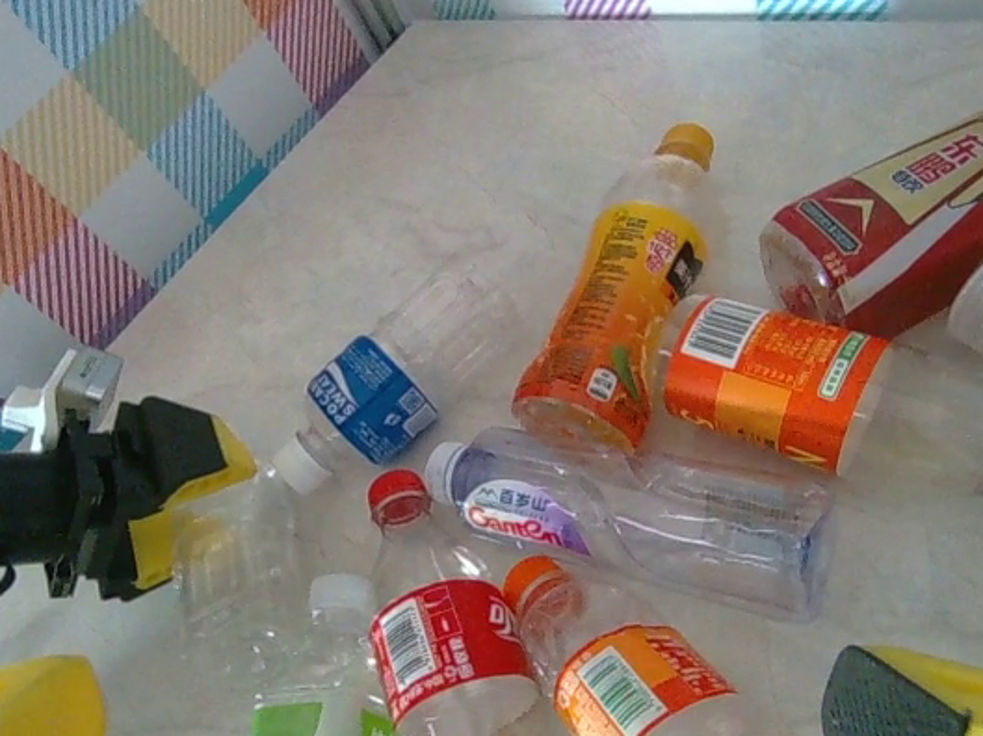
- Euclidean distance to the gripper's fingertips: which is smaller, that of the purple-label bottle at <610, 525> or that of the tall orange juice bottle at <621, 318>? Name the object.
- the purple-label bottle
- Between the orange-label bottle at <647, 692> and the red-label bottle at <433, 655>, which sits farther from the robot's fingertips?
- the red-label bottle
